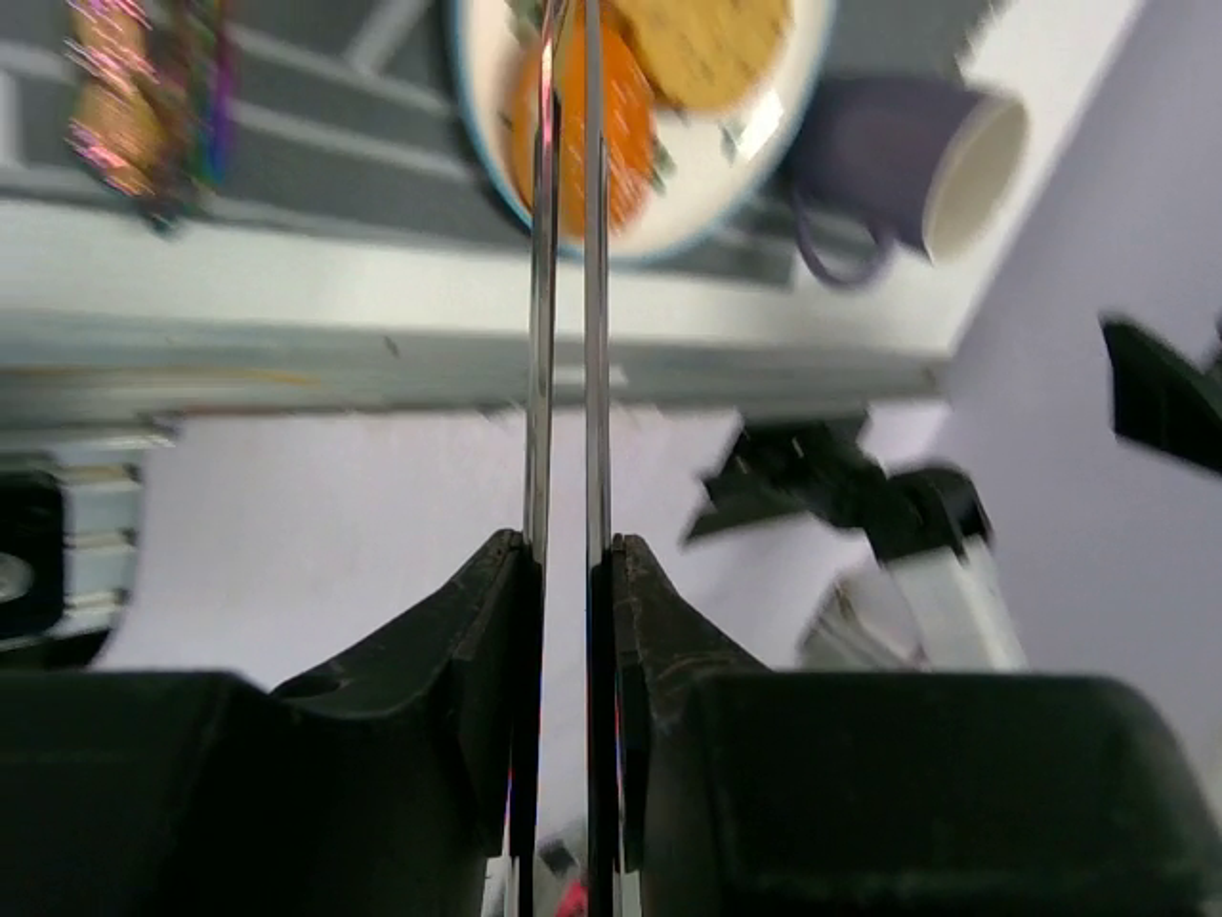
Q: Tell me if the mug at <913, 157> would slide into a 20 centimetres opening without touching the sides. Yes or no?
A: Yes.
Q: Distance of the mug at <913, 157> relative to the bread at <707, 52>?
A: 11.6 centimetres.
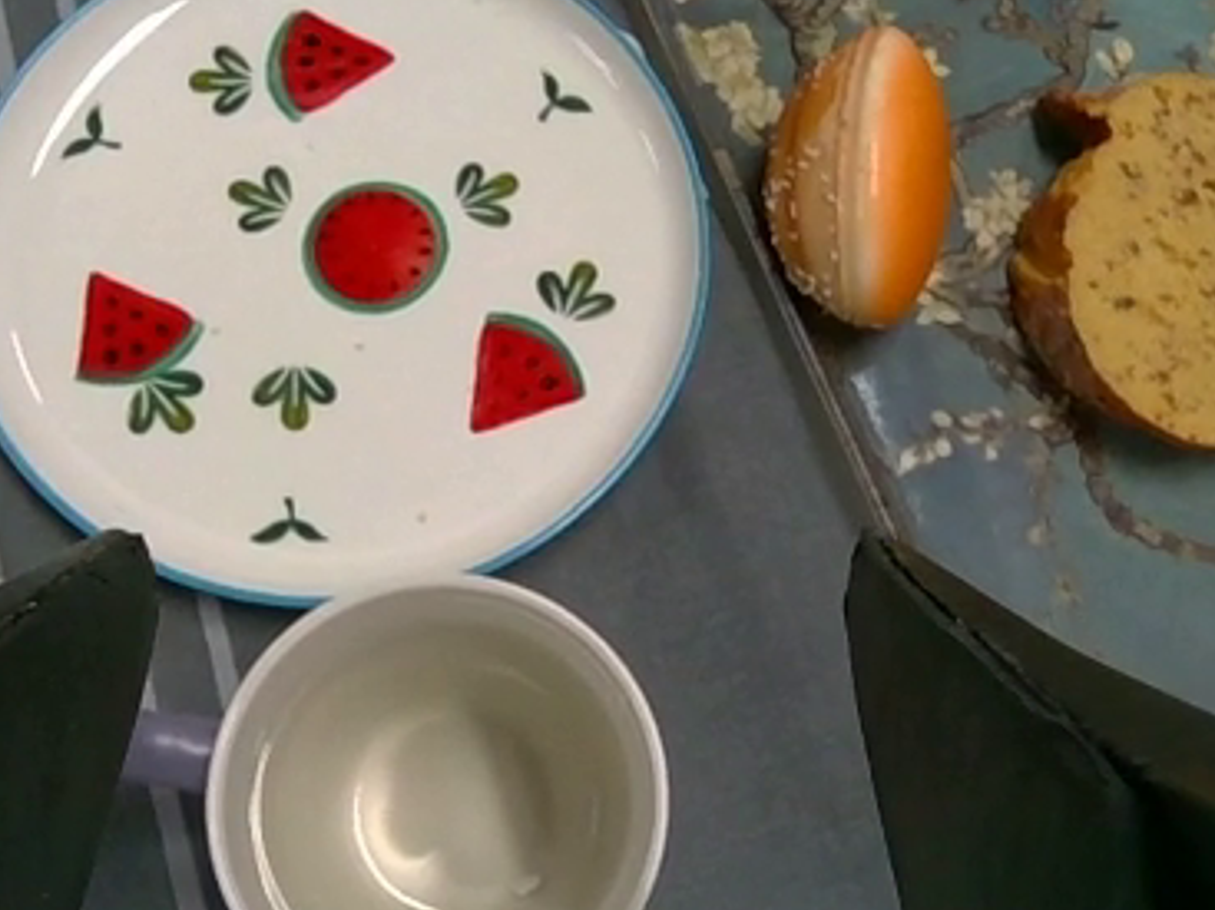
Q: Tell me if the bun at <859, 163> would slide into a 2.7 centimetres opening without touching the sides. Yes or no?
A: No.
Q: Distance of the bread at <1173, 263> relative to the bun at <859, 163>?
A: 9.9 centimetres.
